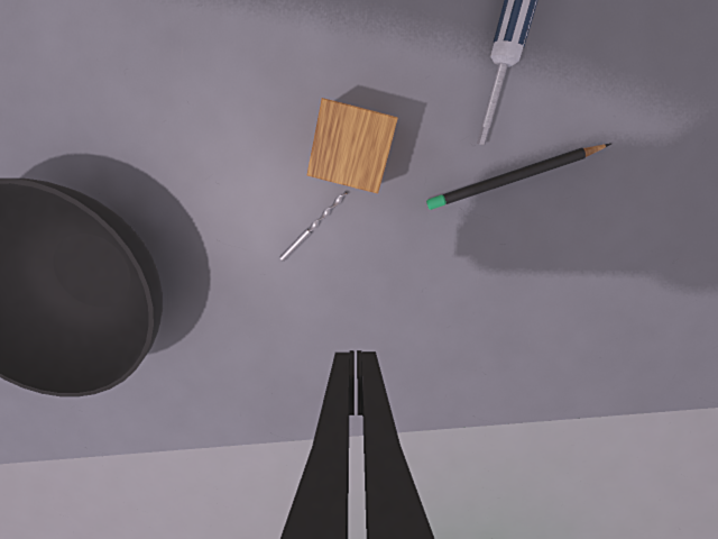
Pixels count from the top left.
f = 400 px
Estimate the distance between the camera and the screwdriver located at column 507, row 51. around 218 mm
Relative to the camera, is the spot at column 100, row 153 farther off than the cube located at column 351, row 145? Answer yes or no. yes
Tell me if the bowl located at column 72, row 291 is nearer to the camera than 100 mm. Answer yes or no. no
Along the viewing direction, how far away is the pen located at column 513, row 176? around 249 mm
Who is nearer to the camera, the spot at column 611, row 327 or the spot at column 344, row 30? the spot at column 344, row 30
